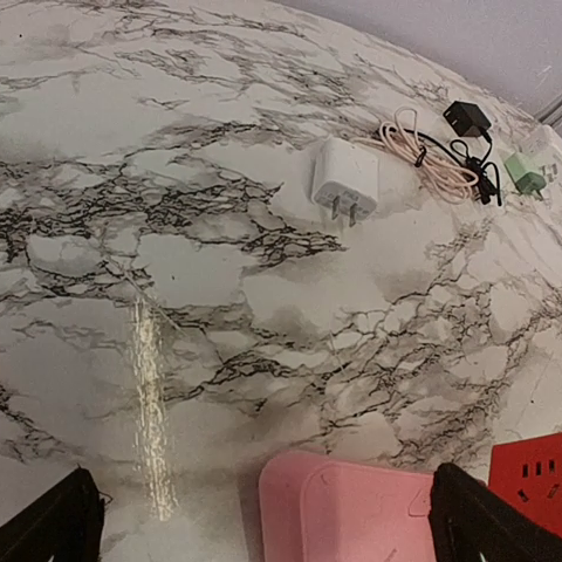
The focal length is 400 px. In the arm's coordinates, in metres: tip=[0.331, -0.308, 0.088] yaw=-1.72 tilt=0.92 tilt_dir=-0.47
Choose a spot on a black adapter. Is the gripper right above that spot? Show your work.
Black adapter: pixel (466, 117)
Spot straight below the gripper: (198, 479)
Gap right in the picture ~ 0.263 m
Gap up in the picture ~ 0.326 m
Picture right, in the arm's axes = (cos(yaw), sin(yaw)) = (cos(-1.72), sin(-1.72)) = (-0.149, -0.989)
Picture up, in the arm's axes = (-sin(yaw), cos(yaw)) = (0.989, -0.149)
Move = gap right * picture right + gap up * picture up = 0.263 * (-0.149, -0.989) + 0.326 * (0.989, -0.149) = (0.283, -0.309) m
New position = tip + move = (0.331, -0.308) + (0.283, -0.309) = (0.614, -0.617) m
Distance to move = sqrt(0.283**2 + (-0.309)**2) = 0.419 m
Lined up (within 0.02 m)? 0.419 >= 0.02, so no
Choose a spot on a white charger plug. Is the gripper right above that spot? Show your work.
White charger plug: pixel (345, 170)
Spot straight below the gripper: (198, 479)
Gap right in the picture ~ 0.079 m
Gap up in the picture ~ 0.176 m
Picture right, in the arm's axes = (cos(yaw), sin(yaw)) = (cos(-1.72), sin(-1.72)) = (-0.149, -0.989)
Picture up, in the arm's axes = (-sin(yaw), cos(yaw)) = (0.989, -0.149)
Move = gap right * picture right + gap up * picture up = 0.079 * (-0.149, -0.989) + 0.176 * (0.989, -0.149) = (0.162, -0.104) m
New position = tip + move = (0.331, -0.308) + (0.162, -0.104) = (0.493, -0.412) m
Distance to move = sqrt(0.162**2 + (-0.104)**2) = 0.193 m
Lined up (within 0.02 m)? 0.193 >= 0.02, so no
